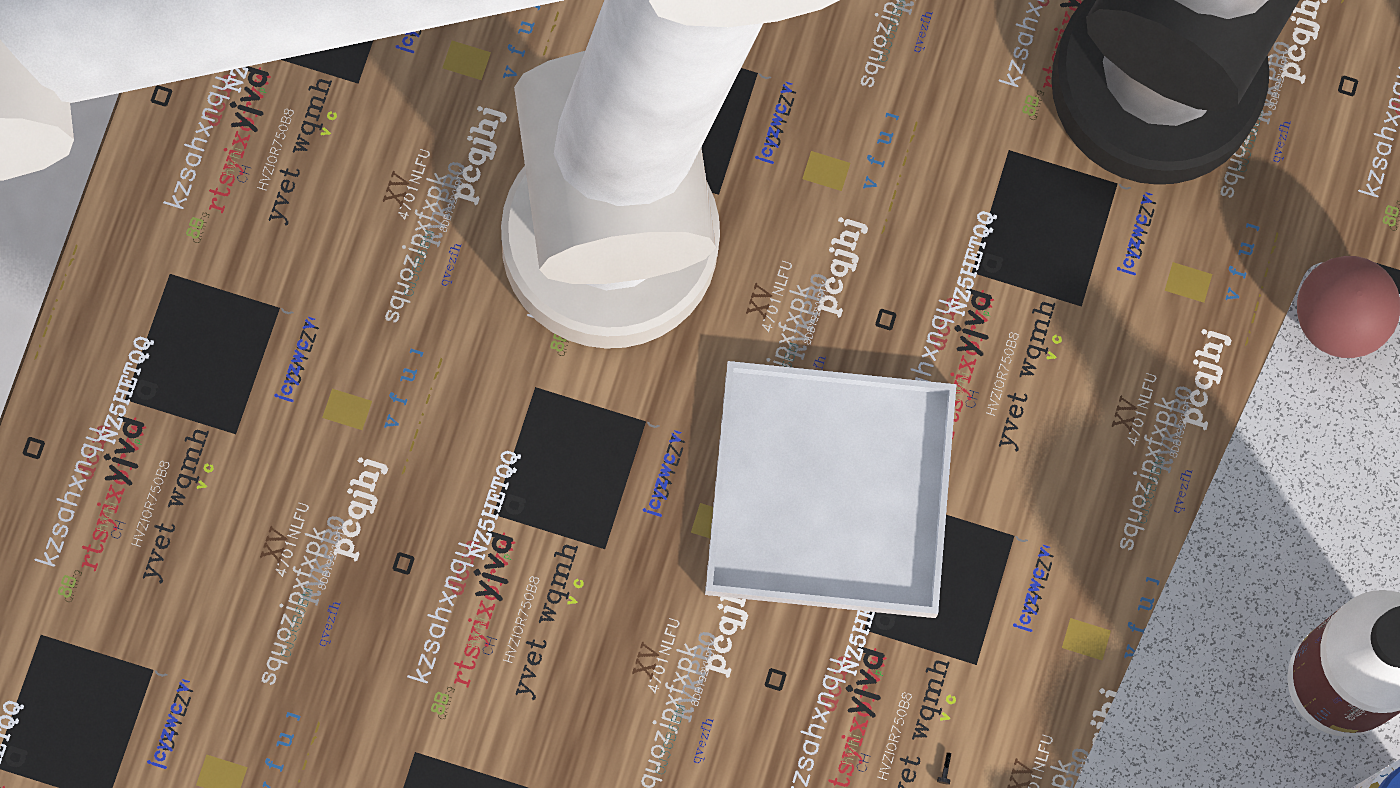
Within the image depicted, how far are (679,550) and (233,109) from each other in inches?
13.96

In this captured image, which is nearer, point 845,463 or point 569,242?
point 569,242

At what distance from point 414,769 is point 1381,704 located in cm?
51.5

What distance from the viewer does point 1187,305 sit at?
2051 millimetres

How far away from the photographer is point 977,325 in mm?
2043

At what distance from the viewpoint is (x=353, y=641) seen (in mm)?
1986

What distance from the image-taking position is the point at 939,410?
2.027 metres

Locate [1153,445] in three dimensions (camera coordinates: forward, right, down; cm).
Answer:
(203.1, 25.2, 2.9)

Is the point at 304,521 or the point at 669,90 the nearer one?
the point at 669,90

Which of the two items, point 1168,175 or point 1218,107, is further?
point 1168,175

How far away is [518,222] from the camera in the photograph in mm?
2009

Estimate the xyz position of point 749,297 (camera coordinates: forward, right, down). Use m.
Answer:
(2.041, 0.028, -0.054)

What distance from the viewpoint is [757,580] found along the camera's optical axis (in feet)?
6.564

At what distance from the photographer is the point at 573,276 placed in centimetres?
190.7

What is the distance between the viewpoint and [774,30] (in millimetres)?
2078

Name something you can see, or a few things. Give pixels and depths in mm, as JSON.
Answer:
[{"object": "tray", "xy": [831, 489], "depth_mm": 2014}]

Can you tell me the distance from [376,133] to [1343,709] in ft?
2.038

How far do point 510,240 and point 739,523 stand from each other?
20.0 cm
